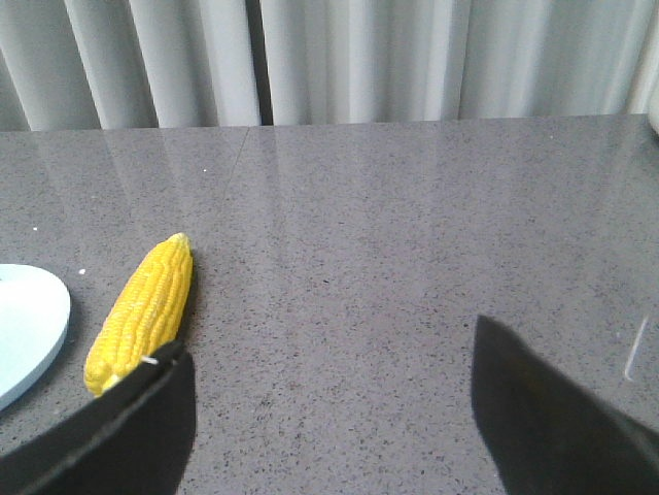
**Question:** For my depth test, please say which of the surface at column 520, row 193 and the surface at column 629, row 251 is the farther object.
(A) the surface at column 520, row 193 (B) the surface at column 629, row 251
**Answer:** (A) the surface at column 520, row 193

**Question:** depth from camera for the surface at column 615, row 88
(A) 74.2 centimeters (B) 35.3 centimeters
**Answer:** (A) 74.2 centimeters

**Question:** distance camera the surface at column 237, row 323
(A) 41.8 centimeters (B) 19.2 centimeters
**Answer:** (A) 41.8 centimeters

